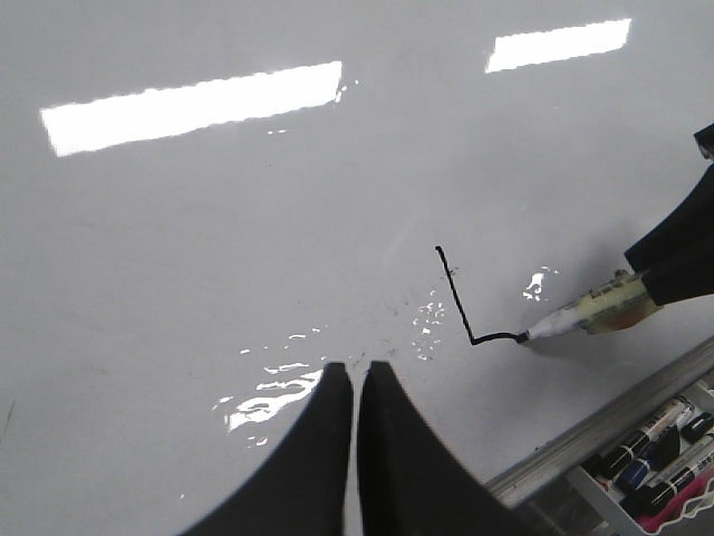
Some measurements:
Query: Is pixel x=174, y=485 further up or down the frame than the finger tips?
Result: Down
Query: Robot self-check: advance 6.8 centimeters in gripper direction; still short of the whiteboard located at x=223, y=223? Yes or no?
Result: Yes
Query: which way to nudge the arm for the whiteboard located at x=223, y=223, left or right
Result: left
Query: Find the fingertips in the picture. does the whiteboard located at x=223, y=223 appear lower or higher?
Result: Higher
